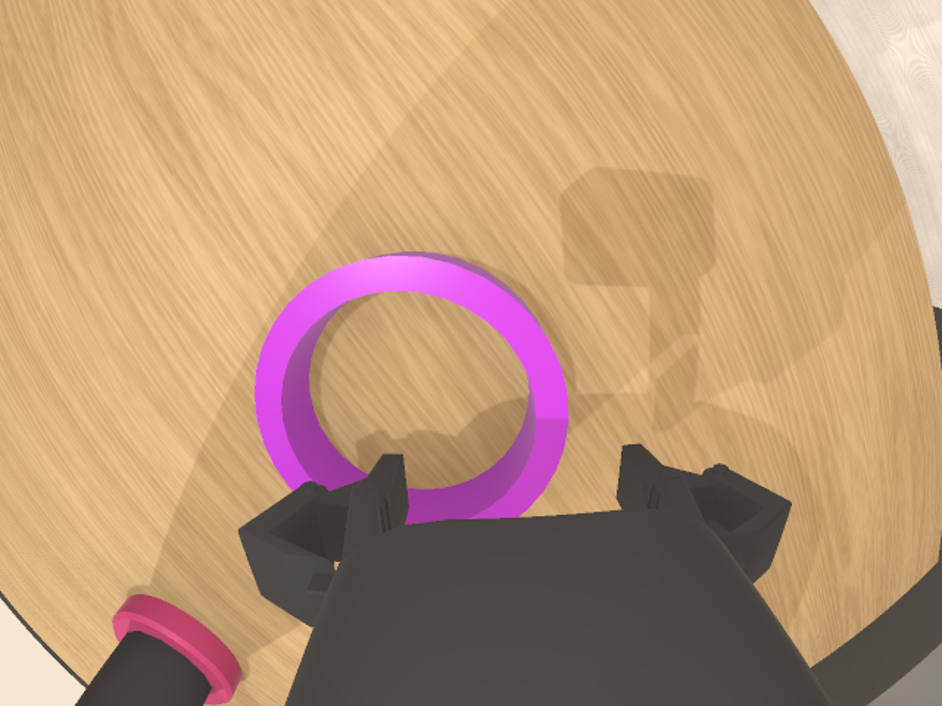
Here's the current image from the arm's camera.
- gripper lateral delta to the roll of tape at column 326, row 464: left 6.3 cm
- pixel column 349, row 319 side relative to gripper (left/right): left
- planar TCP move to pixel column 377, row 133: left 4.3 cm; up 10.7 cm
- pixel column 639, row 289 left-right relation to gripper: right
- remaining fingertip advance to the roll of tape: 0.9 cm
